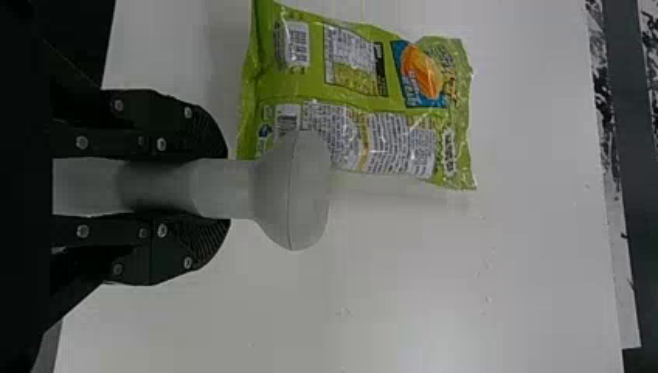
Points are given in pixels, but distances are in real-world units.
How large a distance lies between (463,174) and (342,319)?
187 millimetres

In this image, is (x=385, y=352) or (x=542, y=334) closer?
(x=385, y=352)

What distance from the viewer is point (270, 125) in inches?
10.62

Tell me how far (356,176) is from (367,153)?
0.054 metres

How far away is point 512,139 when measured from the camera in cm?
41.3

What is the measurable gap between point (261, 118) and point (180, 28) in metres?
0.115

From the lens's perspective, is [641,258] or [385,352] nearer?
[385,352]

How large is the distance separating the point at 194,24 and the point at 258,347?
28.7cm

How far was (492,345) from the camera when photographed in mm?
361

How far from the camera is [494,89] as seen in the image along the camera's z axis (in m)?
0.415

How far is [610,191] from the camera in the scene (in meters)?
1.637

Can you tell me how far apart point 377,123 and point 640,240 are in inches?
80.46

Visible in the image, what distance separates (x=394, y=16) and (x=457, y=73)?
102 millimetres

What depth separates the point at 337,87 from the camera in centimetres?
27.9

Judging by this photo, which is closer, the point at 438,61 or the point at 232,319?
the point at 232,319

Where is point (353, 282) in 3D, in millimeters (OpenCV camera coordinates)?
(18, 91, 317)

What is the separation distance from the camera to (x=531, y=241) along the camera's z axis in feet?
1.314

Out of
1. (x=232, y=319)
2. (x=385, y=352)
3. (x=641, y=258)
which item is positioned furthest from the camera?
(x=641, y=258)

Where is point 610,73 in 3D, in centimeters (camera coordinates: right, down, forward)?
(147.2, -59.2, 178.0)

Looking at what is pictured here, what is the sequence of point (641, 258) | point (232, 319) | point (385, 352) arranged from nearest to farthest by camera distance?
1. point (232, 319)
2. point (385, 352)
3. point (641, 258)

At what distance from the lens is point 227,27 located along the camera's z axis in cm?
31.0

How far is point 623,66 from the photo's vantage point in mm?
1830

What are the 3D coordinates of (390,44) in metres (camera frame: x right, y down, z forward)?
(0.053, -0.133, 0.317)
